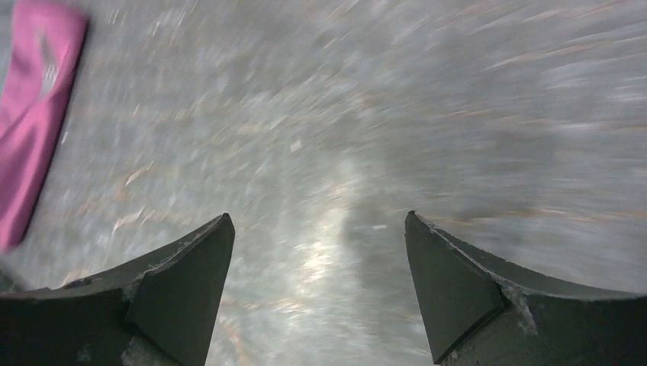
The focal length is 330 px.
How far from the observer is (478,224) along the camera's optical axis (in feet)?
0.592

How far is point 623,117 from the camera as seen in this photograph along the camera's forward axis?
15.9 centimetres

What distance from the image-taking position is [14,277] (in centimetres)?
35.1

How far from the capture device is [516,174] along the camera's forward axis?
175mm

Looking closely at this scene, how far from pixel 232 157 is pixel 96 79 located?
189 mm

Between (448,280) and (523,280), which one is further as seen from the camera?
(448,280)

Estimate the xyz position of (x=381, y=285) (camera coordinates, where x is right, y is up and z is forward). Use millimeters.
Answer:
(36, -61, 199)

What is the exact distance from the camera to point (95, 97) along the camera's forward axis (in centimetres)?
32.0

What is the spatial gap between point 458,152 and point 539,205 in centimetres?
4.9

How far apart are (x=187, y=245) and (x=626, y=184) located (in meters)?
0.196

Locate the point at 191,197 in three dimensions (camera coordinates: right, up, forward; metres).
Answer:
(-0.104, -0.011, 0.263)

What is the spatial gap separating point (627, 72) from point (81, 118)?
0.424 meters

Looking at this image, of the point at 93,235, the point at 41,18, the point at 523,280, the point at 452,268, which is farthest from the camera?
the point at 41,18

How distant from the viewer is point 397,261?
0.643 feet

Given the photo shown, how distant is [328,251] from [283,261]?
0.034 m

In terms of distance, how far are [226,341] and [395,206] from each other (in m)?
0.158

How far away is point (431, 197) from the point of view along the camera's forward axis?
0.191 m

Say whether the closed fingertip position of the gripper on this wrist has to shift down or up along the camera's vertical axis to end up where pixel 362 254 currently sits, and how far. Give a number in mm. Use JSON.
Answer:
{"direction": "down", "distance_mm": 27}

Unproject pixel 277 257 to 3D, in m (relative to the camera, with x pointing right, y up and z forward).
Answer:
(-0.031, -0.051, 0.228)

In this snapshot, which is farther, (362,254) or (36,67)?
(36,67)

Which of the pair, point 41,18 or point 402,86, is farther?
point 41,18

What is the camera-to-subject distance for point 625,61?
161 mm

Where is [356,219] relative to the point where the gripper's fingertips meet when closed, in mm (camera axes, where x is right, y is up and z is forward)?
(24, -6, 58)

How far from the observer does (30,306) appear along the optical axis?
4.6 centimetres

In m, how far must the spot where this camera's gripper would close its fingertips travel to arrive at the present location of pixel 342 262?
0.070

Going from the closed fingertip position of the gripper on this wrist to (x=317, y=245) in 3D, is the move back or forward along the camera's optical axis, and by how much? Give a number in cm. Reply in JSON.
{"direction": "forward", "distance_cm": 6.7}

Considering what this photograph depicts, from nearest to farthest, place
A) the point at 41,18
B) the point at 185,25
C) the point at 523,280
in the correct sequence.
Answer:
the point at 523,280
the point at 185,25
the point at 41,18
